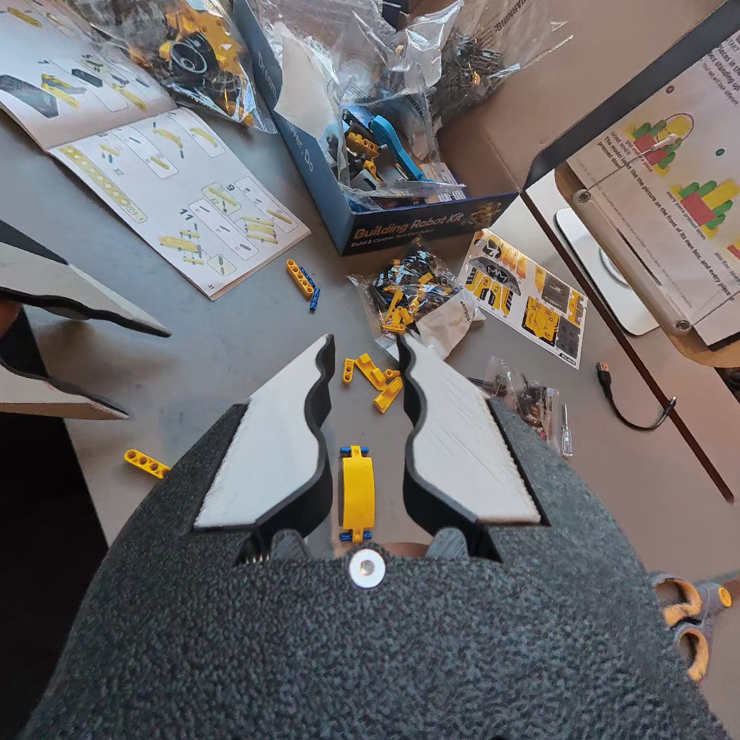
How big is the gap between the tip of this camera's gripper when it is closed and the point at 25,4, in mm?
486

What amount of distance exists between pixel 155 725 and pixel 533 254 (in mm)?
519

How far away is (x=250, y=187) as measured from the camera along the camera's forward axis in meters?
0.312

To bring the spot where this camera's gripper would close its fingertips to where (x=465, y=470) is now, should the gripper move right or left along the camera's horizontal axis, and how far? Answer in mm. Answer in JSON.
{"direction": "right", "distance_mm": 23}

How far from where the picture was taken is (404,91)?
0.356 meters

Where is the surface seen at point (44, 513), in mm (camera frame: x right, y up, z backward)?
(-273, -120, -261)

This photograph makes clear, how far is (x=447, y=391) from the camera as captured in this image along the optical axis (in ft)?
0.326

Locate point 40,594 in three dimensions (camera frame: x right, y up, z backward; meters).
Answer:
(-0.255, -0.174, -0.240)

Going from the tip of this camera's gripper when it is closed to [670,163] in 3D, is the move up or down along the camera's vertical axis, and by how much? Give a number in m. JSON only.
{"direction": "up", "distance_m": 0.217}

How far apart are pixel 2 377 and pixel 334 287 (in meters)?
0.232

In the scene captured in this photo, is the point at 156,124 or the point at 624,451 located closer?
the point at 156,124

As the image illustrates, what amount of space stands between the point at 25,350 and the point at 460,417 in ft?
0.982

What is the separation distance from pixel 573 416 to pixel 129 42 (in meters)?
0.570

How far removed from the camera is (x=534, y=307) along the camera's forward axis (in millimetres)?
400

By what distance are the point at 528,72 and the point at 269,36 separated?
296mm

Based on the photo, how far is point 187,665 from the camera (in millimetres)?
41

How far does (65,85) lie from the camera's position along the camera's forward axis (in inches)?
10.49

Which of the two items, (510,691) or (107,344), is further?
(107,344)

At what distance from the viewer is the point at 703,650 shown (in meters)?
0.297

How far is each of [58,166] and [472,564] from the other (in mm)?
399

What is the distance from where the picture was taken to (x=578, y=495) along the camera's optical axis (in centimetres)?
6.8

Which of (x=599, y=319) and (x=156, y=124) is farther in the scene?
(x=599, y=319)

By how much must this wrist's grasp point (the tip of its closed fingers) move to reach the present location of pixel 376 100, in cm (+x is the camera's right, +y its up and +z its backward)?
(0.9, 31.2, -22.3)

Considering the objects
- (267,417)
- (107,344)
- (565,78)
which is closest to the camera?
(267,417)

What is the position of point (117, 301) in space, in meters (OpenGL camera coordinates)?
(-0.162, 0.044, -0.199)

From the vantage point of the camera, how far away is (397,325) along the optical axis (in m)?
0.309

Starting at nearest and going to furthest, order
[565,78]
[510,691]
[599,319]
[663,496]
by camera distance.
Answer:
[510,691] < [565,78] < [663,496] < [599,319]
